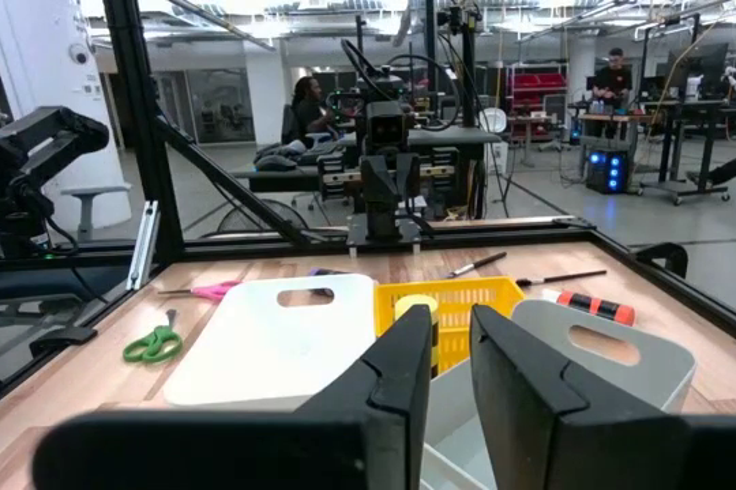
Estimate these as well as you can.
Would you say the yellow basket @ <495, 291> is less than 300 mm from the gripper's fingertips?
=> No.
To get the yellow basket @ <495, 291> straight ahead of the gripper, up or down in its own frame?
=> Down.
